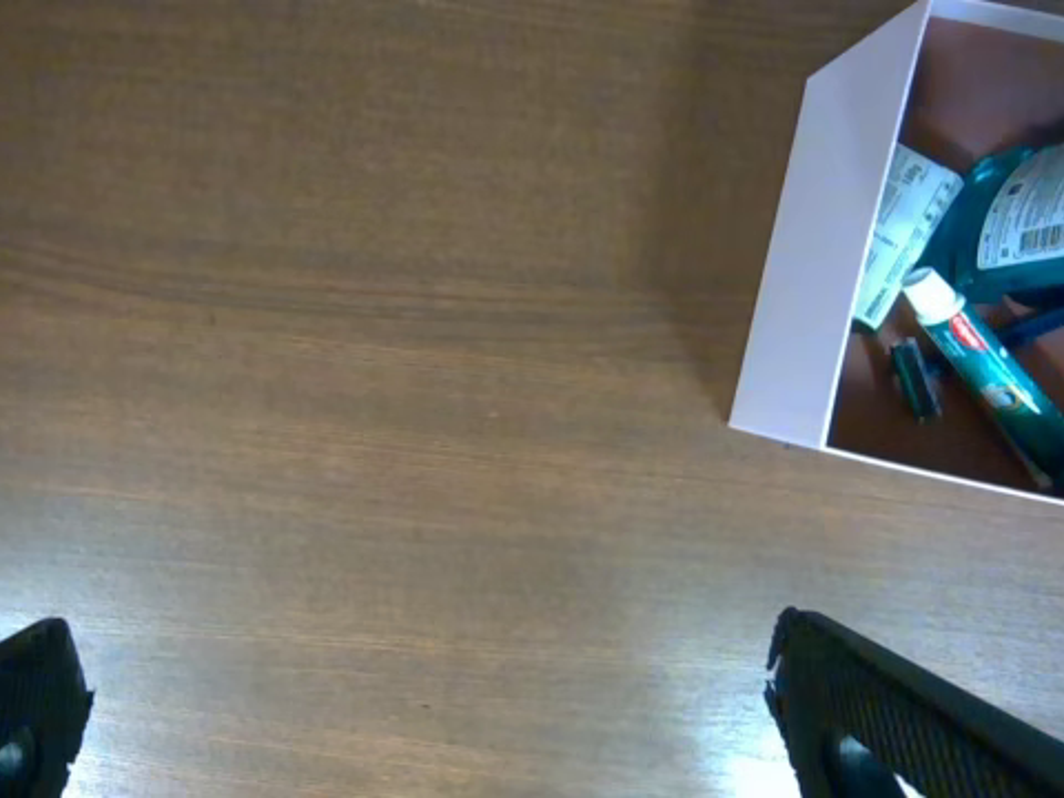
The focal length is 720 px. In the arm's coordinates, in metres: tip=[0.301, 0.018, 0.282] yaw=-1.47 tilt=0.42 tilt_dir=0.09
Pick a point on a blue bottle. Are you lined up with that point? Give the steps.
Blue bottle: pixel (1038, 236)
Where the gripper would land: (434, 444)
Offset right in the picture ≈ 0.262 m
Offset up in the picture ≈ 0.100 m
Picture right, in the arm's axes = (cos(yaw), sin(yaw)) = (cos(-1.47), sin(-1.47)) = (0.101, -0.995)
Picture up, in the arm's axes = (-sin(yaw), cos(yaw)) = (0.995, 0.101)
Move = offset right · picture right + offset up · picture up = 0.262 · (0.101, -0.995) + 0.100 · (0.995, 0.101) = (0.126, -0.251) m
Goal = tip + move = (0.301, 0.018) + (0.126, -0.251) = (0.427, -0.233) m
Distance to move = √(0.126² + (-0.251)²) = 0.281 m
Lined up (within 0.02 m)? 0.281 ≥ 0.02, so no
